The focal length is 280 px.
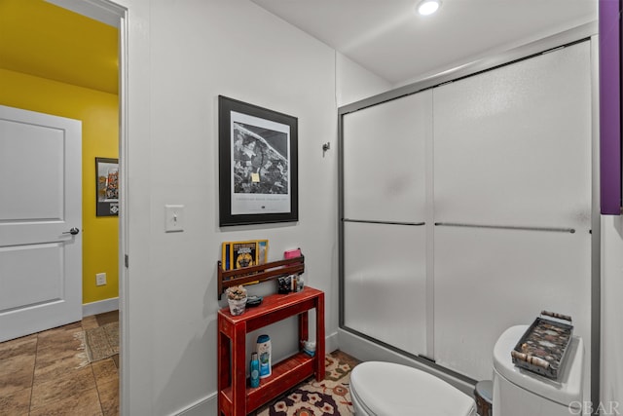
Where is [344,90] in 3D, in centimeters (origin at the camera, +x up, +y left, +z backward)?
(104, -29, -245)

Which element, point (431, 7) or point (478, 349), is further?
point (431, 7)

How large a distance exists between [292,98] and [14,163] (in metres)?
2.66

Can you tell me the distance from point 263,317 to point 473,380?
4.13 feet

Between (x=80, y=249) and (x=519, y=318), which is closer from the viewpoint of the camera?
(x=519, y=318)

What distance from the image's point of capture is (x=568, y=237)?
1301mm

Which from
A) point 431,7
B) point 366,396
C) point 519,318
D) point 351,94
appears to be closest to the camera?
point 366,396

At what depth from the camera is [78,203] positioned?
291 centimetres

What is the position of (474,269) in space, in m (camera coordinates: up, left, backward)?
(-0.35, -0.93, -1.59)

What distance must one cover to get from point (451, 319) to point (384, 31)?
6.86 ft

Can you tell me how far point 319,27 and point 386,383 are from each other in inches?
90.0

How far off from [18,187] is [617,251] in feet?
13.0

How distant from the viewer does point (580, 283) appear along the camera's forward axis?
1271 mm

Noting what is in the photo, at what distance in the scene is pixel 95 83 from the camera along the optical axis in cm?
292

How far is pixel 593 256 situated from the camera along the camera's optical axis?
1.23m

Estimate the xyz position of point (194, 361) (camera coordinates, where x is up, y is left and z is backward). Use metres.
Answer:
(-0.85, 0.65, -1.55)

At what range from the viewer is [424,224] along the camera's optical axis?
1.80 metres

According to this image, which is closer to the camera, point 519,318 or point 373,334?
point 519,318

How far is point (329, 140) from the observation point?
2.30 meters

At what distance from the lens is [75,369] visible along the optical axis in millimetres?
2062

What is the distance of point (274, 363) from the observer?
1.93 m

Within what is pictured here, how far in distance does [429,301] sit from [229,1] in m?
2.24

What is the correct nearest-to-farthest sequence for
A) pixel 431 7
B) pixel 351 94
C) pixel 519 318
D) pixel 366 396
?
1. pixel 366 396
2. pixel 519 318
3. pixel 431 7
4. pixel 351 94
